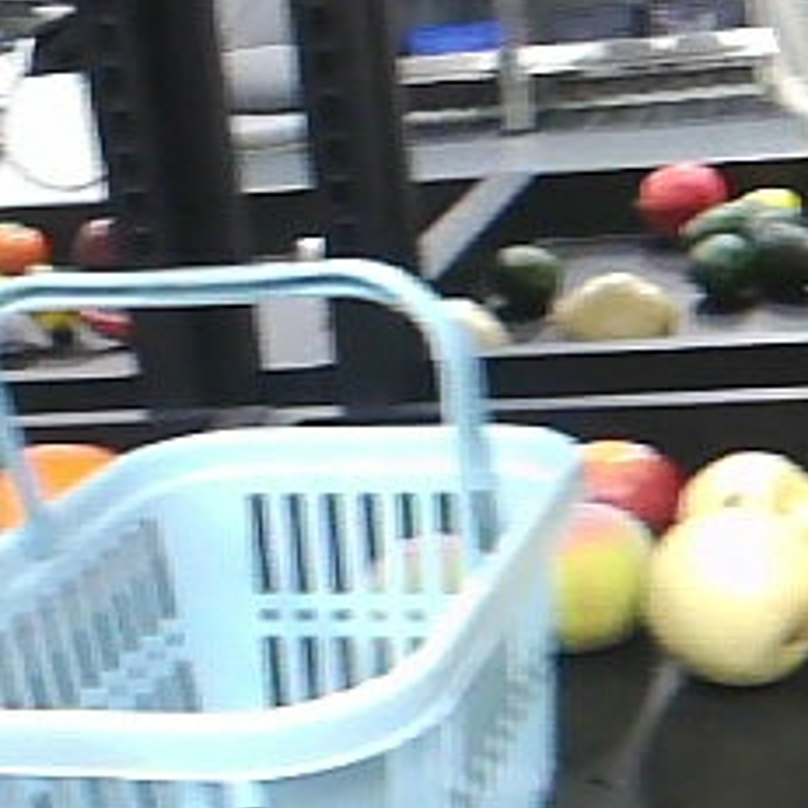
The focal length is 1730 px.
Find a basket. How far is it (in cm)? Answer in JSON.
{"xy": [201, 725], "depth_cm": 46.0}
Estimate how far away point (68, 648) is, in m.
0.649
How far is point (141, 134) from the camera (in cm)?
104.4
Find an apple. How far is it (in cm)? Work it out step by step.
Position in the image: (739, 596)
Endpoints: (738, 508), (738, 683)
Apparent size = 683 − 508 = 175 px
Actual size ≈ 8.0 cm
Depth = focal length × actual size ÷ apparent size = 1730 × 8.0 ÷ 175 = 79.1 cm
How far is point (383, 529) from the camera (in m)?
0.721
